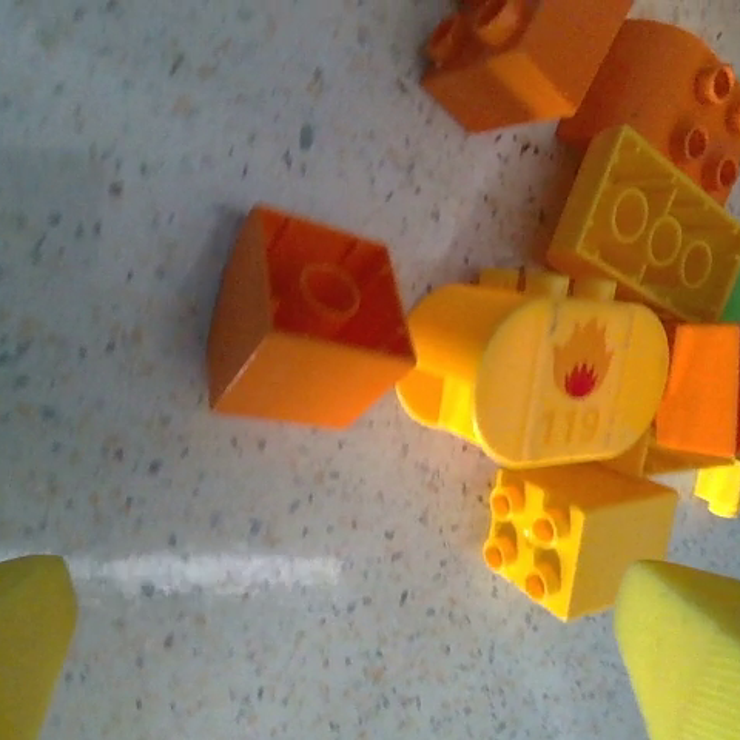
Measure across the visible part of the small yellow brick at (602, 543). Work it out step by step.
True size ≈ 4.9 cm
Endpoints: (487, 532), (667, 550)
Size in pixels = √((667 − 487)² + (550 − 532)²) = 181 px
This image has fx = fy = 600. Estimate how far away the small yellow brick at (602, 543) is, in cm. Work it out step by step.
Depth = focal length × true size / size in pixels = 600 × 4.9 / 181 = 16.2 cm
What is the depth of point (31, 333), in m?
0.112
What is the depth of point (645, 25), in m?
0.148
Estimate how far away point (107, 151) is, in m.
0.111
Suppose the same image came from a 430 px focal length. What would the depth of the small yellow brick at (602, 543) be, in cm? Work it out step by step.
Depth = focal length × true size / size in pixels = 430 × 4.9 / 181 = 11.6 cm
